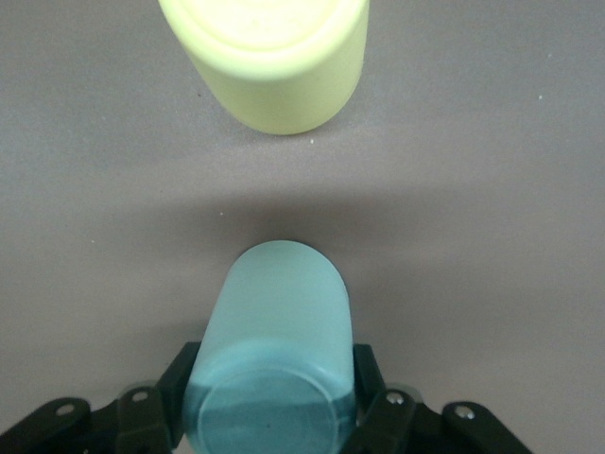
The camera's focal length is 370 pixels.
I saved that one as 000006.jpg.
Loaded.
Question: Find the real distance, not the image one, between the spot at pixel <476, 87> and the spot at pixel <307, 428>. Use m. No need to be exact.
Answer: approximately 0.16 m

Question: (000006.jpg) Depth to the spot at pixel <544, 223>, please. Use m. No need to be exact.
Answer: approximately 0.18 m

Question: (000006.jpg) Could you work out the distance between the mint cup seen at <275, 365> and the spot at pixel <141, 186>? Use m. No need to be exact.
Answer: approximately 0.12 m

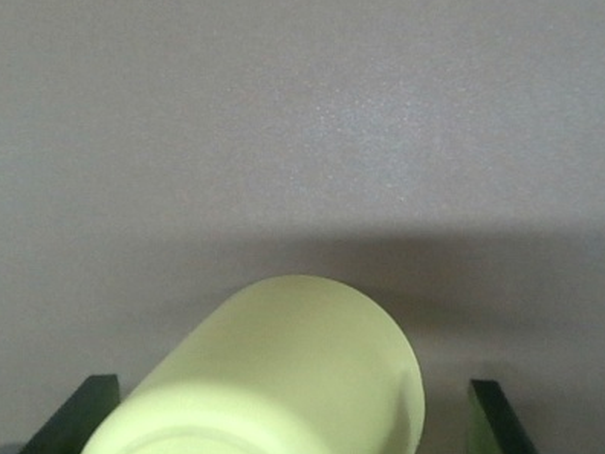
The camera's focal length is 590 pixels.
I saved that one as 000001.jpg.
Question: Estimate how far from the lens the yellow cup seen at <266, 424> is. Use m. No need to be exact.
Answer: approximately 0.11 m

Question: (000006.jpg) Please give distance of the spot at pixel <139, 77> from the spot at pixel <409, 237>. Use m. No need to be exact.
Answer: approximately 0.15 m

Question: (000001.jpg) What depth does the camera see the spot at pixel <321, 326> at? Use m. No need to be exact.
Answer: approximately 0.15 m

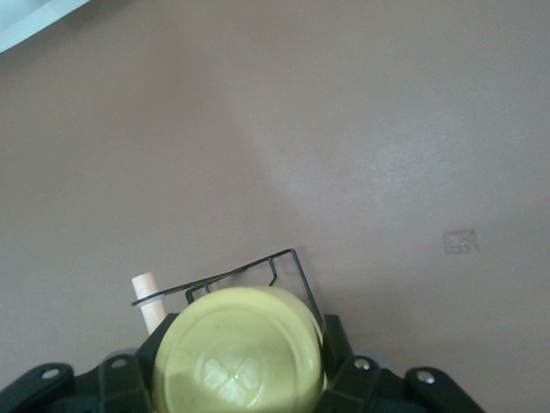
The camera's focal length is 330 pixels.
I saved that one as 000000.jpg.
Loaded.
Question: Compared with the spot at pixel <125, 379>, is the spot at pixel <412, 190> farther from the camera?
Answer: yes

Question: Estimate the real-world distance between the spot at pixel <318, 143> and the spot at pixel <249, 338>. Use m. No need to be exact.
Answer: approximately 0.27 m

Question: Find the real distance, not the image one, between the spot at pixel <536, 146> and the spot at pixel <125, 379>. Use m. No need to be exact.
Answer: approximately 0.38 m

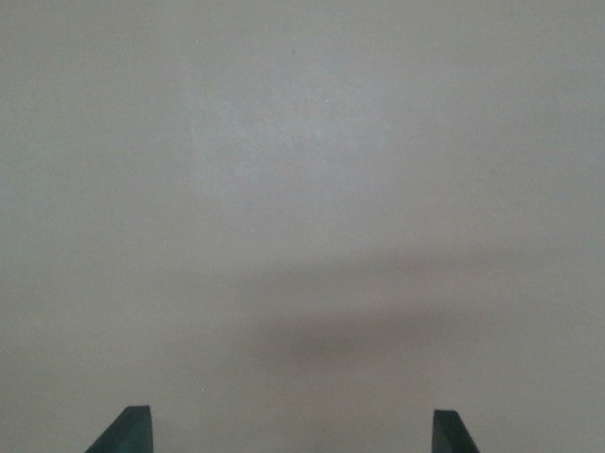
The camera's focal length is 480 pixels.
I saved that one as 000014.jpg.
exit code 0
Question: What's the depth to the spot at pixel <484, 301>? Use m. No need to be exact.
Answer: approximately 0.60 m

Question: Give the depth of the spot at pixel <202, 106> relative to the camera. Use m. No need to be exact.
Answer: approximately 0.59 m

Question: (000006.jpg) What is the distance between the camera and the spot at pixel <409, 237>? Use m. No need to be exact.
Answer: approximately 0.19 m

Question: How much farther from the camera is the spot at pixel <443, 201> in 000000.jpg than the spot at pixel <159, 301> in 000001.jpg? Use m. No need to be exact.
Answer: 0.13 m

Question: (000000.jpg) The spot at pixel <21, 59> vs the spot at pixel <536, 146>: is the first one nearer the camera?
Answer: no

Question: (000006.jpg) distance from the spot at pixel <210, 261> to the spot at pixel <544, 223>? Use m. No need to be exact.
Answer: approximately 0.17 m

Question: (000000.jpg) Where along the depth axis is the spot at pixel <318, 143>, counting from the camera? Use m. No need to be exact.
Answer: approximately 0.36 m

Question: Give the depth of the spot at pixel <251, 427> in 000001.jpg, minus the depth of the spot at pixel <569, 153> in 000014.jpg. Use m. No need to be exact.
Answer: -0.47 m

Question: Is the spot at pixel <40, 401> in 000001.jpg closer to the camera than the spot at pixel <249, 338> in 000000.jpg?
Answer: no

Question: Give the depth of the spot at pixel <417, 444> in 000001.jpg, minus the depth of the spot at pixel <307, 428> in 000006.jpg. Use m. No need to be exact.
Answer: 0.05 m

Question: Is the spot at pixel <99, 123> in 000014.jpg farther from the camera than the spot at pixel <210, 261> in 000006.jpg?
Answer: yes

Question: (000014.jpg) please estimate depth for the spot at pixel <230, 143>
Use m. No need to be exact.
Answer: approximately 0.59 m

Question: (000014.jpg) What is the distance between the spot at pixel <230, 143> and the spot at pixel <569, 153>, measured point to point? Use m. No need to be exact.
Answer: approximately 0.42 m

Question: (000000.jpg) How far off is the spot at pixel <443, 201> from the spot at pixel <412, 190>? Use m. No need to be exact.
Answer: approximately 0.03 m

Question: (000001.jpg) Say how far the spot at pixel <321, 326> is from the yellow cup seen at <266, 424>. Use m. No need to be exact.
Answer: approximately 0.04 m

